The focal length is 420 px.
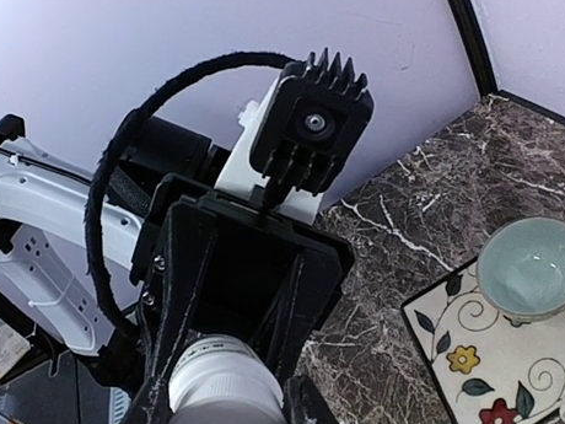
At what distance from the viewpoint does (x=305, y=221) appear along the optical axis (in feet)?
0.688

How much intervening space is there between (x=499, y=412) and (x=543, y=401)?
44mm

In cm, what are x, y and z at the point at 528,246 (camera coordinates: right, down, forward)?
(26.5, 4.0, 40.0)

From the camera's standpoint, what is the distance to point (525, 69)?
612 millimetres

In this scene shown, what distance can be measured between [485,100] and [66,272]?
0.717 m

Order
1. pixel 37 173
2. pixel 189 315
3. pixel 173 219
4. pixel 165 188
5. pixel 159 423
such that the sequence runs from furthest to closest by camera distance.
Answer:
pixel 37 173
pixel 165 188
pixel 173 219
pixel 189 315
pixel 159 423

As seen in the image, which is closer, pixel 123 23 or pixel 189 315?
pixel 189 315

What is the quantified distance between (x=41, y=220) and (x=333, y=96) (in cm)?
27.3

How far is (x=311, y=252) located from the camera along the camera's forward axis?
0.602 ft

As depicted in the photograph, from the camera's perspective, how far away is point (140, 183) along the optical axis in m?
0.260

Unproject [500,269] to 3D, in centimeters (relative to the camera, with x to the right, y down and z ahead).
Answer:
(23.1, 6.3, 40.4)

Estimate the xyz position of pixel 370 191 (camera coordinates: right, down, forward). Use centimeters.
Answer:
(14.4, -3.3, 68.2)

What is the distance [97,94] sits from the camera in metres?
0.559

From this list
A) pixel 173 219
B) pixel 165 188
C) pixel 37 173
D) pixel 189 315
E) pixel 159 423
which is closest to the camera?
pixel 159 423

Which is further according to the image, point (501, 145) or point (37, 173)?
point (501, 145)

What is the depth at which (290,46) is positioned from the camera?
0.611 metres

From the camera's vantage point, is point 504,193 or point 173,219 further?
point 504,193

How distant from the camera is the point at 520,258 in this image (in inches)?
15.85

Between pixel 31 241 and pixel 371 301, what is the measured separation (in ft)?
1.346

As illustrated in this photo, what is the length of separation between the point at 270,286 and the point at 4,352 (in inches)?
35.92

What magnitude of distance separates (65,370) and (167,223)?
2.330 feet

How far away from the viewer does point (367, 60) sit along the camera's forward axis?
0.659 metres

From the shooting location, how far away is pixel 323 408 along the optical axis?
0.080 m
